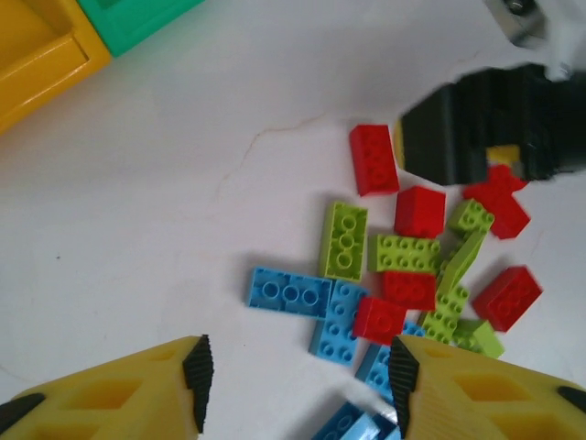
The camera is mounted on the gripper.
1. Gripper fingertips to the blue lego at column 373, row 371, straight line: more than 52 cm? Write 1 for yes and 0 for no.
0
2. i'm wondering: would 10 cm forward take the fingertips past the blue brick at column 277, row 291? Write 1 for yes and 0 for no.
0
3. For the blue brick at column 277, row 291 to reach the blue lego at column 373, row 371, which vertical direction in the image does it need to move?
down
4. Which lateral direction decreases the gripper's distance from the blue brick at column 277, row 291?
left
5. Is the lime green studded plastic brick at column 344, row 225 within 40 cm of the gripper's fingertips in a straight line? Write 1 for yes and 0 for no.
1
